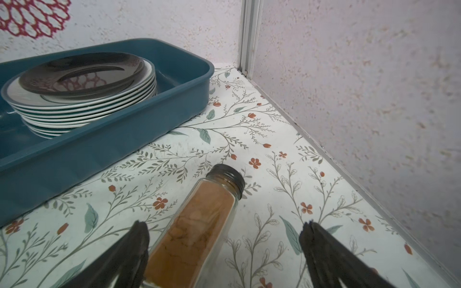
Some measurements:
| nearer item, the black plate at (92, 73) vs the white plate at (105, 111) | the white plate |
